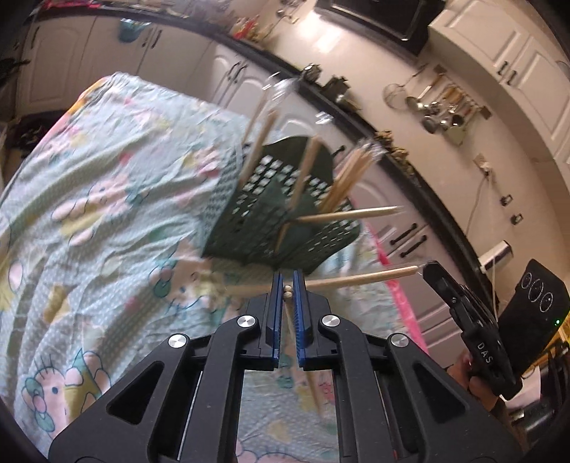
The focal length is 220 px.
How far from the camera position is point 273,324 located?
0.08 metres

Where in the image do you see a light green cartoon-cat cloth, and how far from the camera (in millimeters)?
(105, 213), 188 millimeters

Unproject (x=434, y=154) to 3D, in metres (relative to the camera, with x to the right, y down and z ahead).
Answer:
(0.858, -0.434, 0.993)

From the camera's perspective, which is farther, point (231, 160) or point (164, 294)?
point (231, 160)

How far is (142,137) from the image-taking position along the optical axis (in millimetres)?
288

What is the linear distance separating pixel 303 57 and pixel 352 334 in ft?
5.79

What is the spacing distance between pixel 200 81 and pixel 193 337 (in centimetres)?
151.1

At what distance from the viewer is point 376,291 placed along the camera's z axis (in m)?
0.43

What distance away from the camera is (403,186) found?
671 mm

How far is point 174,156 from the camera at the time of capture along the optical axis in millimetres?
317

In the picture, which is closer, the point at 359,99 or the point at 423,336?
the point at 423,336

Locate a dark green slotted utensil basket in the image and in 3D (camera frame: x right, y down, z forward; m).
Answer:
(285, 213), at (0.000, -0.018, 0.221)

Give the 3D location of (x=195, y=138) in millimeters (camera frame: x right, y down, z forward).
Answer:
(-176, -181, 379)

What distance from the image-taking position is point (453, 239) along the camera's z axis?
1.966 ft

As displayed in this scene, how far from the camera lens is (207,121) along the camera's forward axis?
44.8 centimetres

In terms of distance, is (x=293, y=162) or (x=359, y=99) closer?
(x=293, y=162)

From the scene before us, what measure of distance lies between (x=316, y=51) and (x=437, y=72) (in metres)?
0.86

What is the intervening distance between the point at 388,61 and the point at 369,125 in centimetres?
48.8

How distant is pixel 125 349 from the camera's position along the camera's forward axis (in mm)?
132
